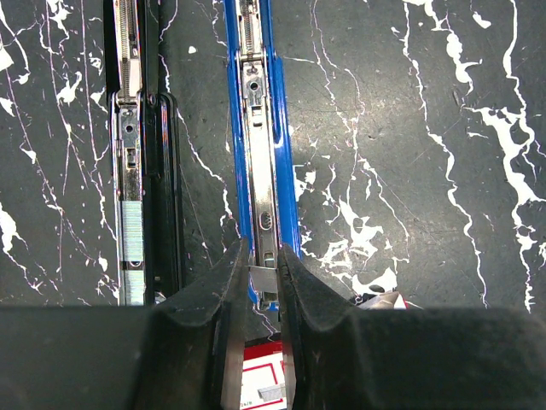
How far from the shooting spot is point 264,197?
0.584 feet

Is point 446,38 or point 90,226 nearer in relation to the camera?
point 446,38

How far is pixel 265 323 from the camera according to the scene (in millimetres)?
219

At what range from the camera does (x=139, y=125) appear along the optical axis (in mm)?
175

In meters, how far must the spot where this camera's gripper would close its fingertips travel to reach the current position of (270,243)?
0.03

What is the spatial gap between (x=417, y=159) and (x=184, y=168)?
0.465 feet

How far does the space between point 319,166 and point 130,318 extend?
7.08 inches

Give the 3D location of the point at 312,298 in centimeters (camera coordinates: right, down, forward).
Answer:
(1.1, 2.3, 8.3)

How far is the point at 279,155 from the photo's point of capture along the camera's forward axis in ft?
0.61

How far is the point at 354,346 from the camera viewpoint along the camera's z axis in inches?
1.23

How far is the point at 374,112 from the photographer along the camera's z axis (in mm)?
197

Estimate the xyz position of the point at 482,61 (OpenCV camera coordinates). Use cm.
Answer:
(12.4, -8.3, 19.0)

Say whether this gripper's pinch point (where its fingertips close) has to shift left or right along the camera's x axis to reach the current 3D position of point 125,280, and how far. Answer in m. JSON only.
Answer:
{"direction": "left", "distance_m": 0.077}

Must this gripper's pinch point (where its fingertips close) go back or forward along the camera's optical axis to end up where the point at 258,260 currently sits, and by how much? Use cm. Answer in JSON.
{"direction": "forward", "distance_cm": 2.9}

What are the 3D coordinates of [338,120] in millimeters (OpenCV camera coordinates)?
(43, -51, 199)

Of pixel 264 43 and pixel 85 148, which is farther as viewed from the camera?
pixel 85 148

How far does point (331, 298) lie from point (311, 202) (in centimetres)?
12.6

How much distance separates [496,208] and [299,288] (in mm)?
172

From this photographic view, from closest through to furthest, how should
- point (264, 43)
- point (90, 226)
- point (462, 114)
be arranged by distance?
point (264, 43) → point (462, 114) → point (90, 226)

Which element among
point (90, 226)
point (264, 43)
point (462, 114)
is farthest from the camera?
point (90, 226)

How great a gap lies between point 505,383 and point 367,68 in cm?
19.5

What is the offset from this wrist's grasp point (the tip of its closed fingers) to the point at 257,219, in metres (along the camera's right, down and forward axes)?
(-0.003, -0.012, 0.029)

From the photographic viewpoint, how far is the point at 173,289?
0.21 meters

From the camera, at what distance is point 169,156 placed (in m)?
0.20

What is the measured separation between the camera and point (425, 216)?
0.668 feet

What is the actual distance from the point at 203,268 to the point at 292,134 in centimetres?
10.2
